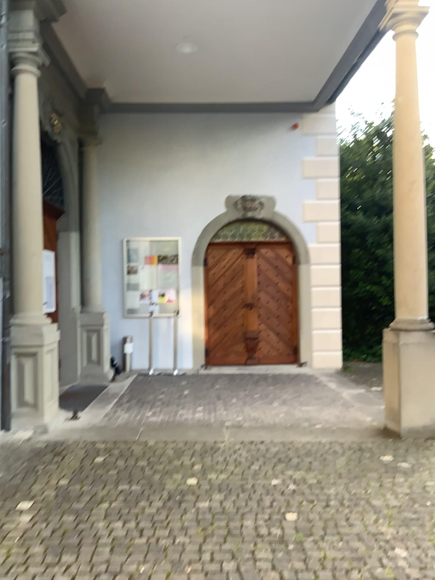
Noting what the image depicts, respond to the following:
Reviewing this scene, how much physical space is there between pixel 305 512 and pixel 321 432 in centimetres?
177

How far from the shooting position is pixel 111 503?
3.17m

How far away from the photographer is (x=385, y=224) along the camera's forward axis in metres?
4.68

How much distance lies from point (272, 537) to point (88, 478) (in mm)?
1521

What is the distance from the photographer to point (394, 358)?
4.17 metres

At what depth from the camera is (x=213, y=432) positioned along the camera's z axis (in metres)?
4.78

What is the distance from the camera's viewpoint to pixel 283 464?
396 cm

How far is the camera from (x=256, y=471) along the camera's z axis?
3799 mm

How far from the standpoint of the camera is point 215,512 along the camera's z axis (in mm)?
3066

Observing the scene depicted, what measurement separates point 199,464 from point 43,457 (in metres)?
1.30

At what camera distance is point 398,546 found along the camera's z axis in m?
2.68

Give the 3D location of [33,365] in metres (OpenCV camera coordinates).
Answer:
(-1.74, 0.77, 4.61)

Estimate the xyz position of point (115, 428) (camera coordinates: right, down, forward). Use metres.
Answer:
(-1.00, 1.43, 4.81)

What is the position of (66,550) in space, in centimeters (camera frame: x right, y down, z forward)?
(-80, 141, 257)

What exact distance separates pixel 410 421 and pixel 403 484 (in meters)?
0.80

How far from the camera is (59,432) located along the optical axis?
455cm
